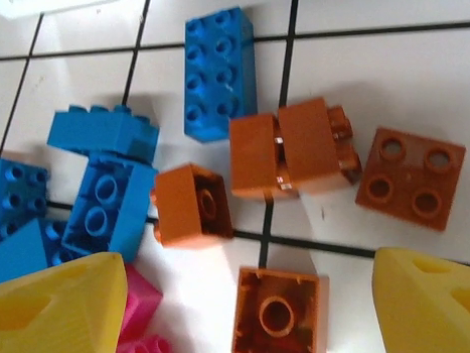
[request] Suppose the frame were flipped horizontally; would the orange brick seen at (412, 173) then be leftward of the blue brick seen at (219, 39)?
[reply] yes
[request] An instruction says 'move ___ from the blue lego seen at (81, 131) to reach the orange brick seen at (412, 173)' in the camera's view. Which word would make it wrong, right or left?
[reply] left
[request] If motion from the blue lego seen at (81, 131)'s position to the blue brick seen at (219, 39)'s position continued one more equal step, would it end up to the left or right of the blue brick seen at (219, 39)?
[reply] right
